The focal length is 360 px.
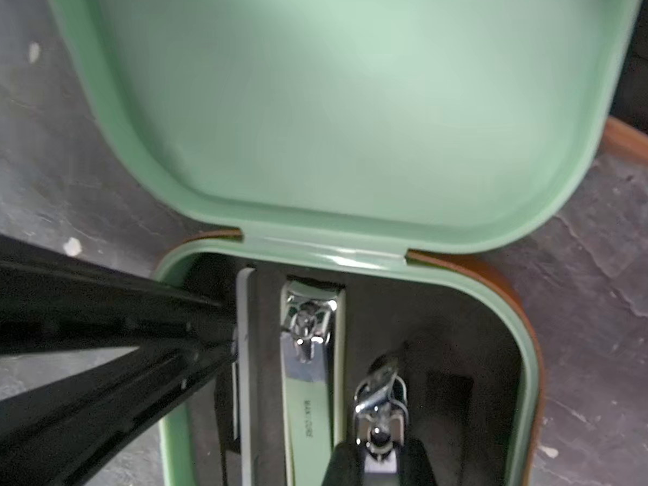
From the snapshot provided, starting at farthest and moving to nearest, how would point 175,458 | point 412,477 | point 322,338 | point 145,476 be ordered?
point 145,476 > point 175,458 > point 322,338 > point 412,477

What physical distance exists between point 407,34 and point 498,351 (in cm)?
7.3

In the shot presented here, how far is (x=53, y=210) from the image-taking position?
0.15m

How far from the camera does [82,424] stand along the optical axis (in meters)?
0.09

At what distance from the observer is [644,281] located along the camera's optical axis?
0.08 m

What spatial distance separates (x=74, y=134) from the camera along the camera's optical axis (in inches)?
5.46

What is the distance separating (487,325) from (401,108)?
0.05m

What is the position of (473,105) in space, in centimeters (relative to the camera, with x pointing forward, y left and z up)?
(7.6, -3.2, 2.8)

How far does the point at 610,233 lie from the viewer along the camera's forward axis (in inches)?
3.17

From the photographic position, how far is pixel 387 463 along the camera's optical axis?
0.09 meters

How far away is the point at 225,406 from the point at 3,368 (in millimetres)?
117

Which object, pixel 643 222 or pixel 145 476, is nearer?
pixel 643 222

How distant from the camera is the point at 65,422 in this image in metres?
0.09

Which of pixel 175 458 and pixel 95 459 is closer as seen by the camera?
pixel 95 459

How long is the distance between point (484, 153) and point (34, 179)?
0.506 ft

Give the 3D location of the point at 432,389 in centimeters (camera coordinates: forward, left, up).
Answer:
(9.6, -3.0, -3.8)

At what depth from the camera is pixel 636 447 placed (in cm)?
8.6

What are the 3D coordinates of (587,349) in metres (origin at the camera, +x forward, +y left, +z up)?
(0.087, -0.071, -0.027)

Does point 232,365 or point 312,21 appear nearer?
point 312,21

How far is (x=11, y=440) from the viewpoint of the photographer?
8.5 cm

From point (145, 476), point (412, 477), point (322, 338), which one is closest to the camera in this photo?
point (412, 477)

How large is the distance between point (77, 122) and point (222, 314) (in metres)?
0.08

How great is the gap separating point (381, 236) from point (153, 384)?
0.07 metres
